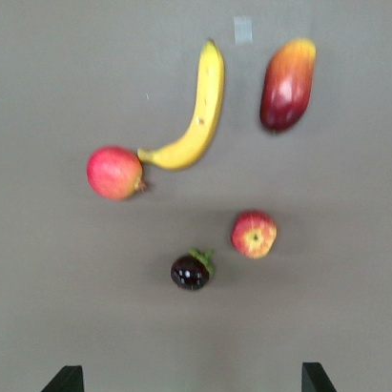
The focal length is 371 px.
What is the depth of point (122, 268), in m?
0.627
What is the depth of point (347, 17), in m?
0.496
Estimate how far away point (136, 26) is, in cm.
51.2
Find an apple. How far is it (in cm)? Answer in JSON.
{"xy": [253, 235], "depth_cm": 53.0}
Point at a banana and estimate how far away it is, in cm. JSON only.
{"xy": [196, 125], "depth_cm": 51.5}
